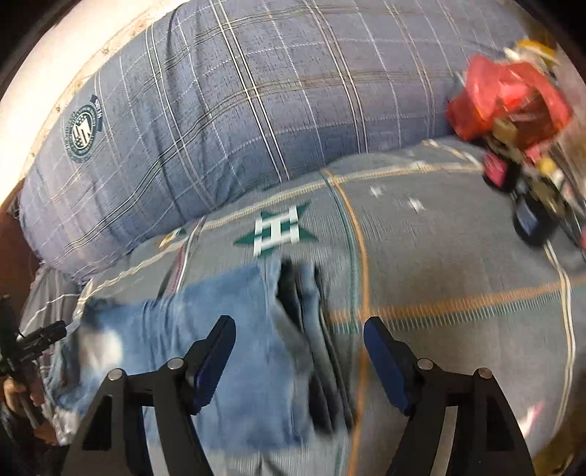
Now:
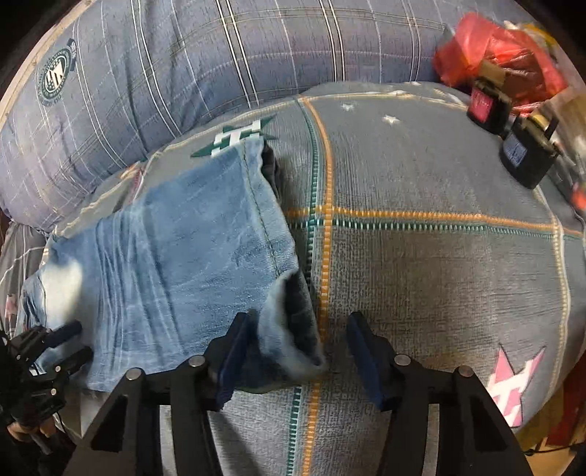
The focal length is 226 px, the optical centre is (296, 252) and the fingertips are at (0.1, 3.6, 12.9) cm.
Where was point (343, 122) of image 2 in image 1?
[374, 214]
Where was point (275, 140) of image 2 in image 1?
[313, 237]
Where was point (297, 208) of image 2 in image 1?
[339, 314]
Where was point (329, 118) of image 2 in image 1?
[361, 209]
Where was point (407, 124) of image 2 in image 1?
[429, 204]
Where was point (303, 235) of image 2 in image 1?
[344, 339]
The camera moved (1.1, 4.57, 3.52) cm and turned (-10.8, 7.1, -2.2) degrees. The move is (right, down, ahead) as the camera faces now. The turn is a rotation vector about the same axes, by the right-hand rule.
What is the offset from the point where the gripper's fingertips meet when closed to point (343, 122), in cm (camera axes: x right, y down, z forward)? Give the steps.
Same point in image 1: (374, 214)
Lens distortion: too large to triangulate
Depth ≈ 19.5 cm
Right of the camera ≈ 4.7 cm
Down from the camera ≈ -12.9 cm
From the fingertips = (right, down, depth) - fingertips = (4.7, -12.9, 19.5) - (0.1, 3.6, 12.9) = (4.6, -16.5, 6.6) cm
If I closed now, would that point be between the fingertips? no
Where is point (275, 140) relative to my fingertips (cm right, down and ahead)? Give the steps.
Same point in image 1: (313, 237)
Lens distortion: too large to triangulate
Depth ≈ 19.7 cm
Right of the camera ≈ -2.0 cm
Down from the camera ≈ -10.8 cm
From the fingertips = (right, down, depth) - fingertips = (-2.0, -10.8, 19.7) - (0.1, 3.6, 12.9) = (-2.1, -14.4, 6.8) cm
If I closed now, would that point be between the fingertips? no
